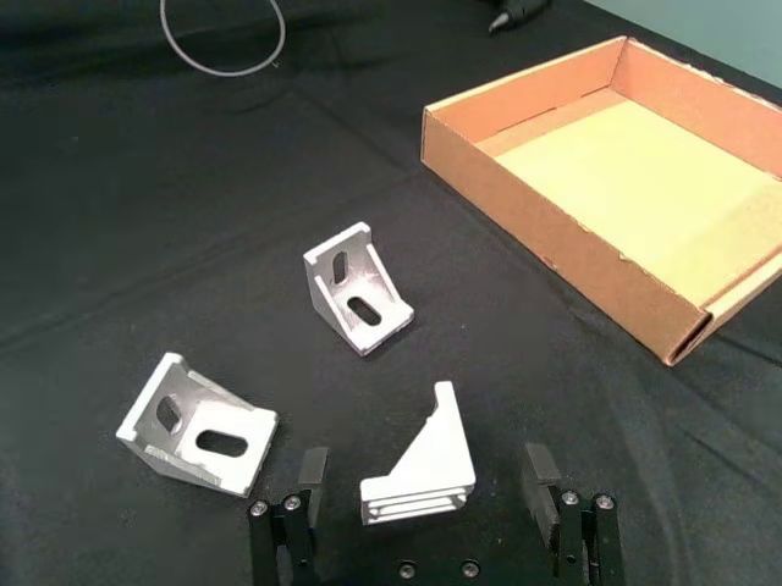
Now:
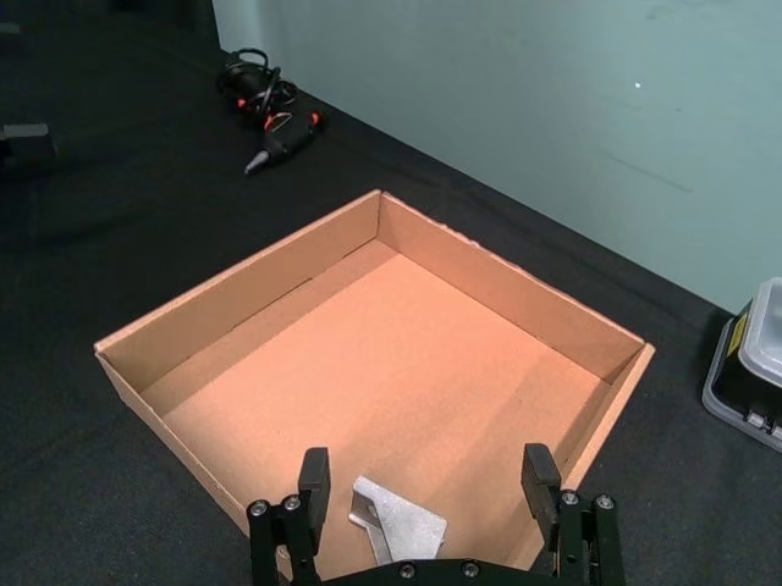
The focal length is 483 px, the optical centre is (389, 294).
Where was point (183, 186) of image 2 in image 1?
[437, 38]
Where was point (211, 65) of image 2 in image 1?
out of view
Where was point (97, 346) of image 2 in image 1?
[427, 108]
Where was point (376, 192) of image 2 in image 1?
[622, 37]
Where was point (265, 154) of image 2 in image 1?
[506, 16]
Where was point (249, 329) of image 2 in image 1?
[510, 134]
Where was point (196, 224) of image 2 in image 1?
[453, 64]
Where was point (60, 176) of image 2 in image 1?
[342, 24]
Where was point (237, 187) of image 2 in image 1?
[481, 42]
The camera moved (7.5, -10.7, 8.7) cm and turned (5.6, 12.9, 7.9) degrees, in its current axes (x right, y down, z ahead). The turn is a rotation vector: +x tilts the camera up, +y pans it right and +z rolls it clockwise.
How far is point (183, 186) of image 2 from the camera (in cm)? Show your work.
Match in image 1: (437, 38)
Lens distortion: small
Corrected for the turn = (437, 38) rotated by (-5.6, -12.9, -7.9) degrees = (297, 97)
Shift in x = 297 − 183 = 114 px
Pixels from centre = 297 − 389 = -92 px
Depth = (focal length × move right − pixels from centre × move ahead) ÷ shift = (483 × 7.5 − (-92) × 8.7) ÷ 114 = (3622.5 − (-800.4)) ÷ 114 = 4422.9 ÷ 114 = 38.8 cm
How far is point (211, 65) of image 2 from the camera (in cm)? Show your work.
Match in image 1: out of view, so can't triangulate
Depth ≈ 55.3 cm
